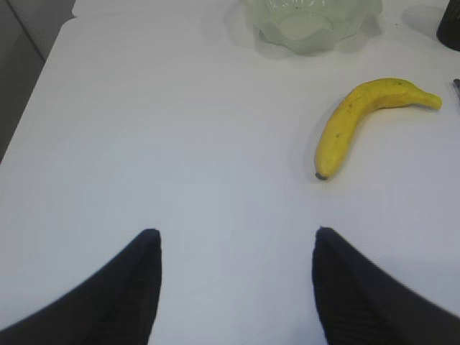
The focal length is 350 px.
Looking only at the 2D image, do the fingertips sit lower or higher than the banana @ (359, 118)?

The fingertips are lower in the 2D image.

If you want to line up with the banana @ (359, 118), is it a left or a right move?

Right, as far as I can tell.

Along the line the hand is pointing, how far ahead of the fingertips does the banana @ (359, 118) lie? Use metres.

Estimated 0.312 m.

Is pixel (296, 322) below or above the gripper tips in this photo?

Pixel (296, 322) appears below the gripper tips in the photo.

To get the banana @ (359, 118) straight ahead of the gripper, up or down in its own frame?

It's down.

